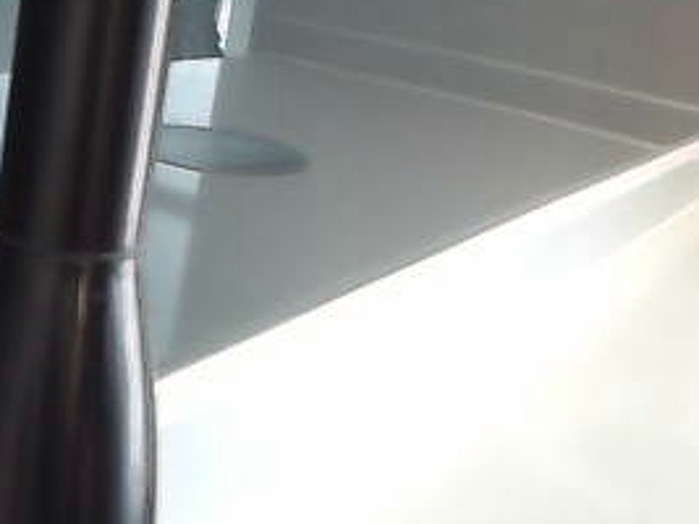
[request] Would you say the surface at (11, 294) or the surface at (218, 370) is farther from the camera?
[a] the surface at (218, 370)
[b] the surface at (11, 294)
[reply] a
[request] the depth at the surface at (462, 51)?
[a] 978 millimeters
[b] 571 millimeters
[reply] b
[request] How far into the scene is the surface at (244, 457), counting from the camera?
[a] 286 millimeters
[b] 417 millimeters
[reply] b
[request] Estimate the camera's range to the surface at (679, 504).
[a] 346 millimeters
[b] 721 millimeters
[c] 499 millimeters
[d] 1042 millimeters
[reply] c
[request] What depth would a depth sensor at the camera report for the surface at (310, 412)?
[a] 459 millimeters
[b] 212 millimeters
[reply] a
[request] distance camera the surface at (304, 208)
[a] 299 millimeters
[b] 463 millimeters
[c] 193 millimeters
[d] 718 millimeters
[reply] b
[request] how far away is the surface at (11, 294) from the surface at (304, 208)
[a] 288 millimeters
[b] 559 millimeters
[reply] a
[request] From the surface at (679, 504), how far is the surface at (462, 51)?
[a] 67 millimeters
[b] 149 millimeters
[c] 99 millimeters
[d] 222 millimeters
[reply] d
